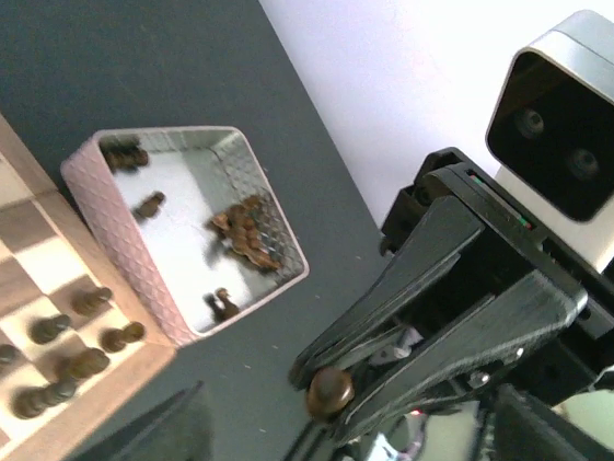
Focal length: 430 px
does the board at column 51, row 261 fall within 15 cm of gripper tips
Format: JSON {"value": false}
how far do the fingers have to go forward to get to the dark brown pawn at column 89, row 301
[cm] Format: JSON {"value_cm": 16.0}
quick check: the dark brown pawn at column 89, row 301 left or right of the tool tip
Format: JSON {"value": "left"}
